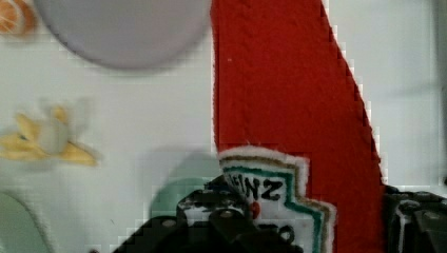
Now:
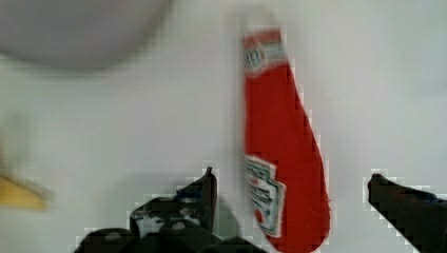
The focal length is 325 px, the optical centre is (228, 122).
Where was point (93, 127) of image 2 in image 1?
[131, 113]
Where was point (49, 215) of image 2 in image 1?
[98, 169]
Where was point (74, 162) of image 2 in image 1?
[117, 136]
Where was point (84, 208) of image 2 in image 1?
[122, 166]
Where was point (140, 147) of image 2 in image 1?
[162, 128]
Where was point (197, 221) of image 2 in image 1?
on the gripper
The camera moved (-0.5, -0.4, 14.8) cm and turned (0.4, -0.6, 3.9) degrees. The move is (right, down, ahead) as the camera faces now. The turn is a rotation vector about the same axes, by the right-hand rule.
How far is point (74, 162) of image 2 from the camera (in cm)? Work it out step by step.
In image 1: (117, 136)
Lens distortion: small
Corrected for the turn = (117, 136) rotated by (-0.4, 0.6, -3.9) degrees = (122, 146)
Disparity in x = 122 - 74 = 48 px
Pixels from centre = 122 - 228 = -106 px
Depth = (focal length * move right - pixels from centre * move ahead) / disparity = (325 * (-0.5) - (-106) * 14.8) / 48 = (-162.5 - (-1568.8)) / 48 = 1406.3 / 48 = 29.3 cm
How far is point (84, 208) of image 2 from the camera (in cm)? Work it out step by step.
In image 1: (122, 166)
Lens distortion: small
Corrected for the turn = (122, 166) rotated by (-0.4, 0.6, -3.9) degrees = (129, 175)
Disparity in x = 129 - 84 = 45 px
Pixels from centre = 129 - 228 = -99 px
Depth = (focal length * move right - pixels from centre * move ahead) / disparity = (325 * (-0.5) - (-99) * 14.8) / 45 = (-162.5 - (-1465.2)) / 45 = 1302.7 / 45 = 28.9 cm
